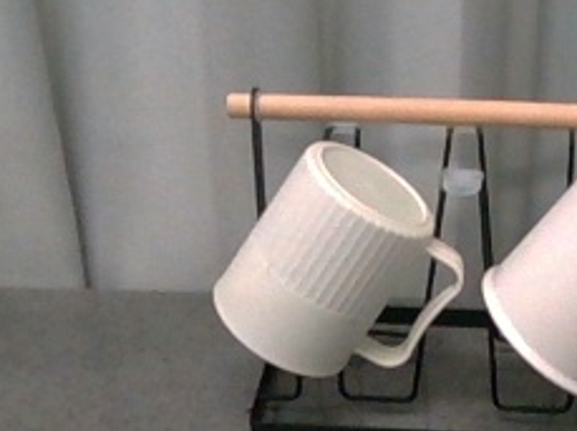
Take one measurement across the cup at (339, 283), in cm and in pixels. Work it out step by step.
Actual size ~ 11.3 cm
Opposite edges: (283, 366), (406, 185)
Size in pixels = sqrt((406 - 283)**2 + (366 - 185)**2) = 219 px
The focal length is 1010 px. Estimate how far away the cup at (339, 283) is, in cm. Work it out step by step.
Distance = focal length * actual size / size in pixels = 1010 * 11.3 / 219 = 52.1 cm
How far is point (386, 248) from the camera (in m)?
0.486
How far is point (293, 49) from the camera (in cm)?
63.1
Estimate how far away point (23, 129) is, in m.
0.649
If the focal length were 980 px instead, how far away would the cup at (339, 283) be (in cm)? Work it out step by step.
Distance = focal length * actual size / size in pixels = 980 * 11.3 / 219 = 50.6 cm
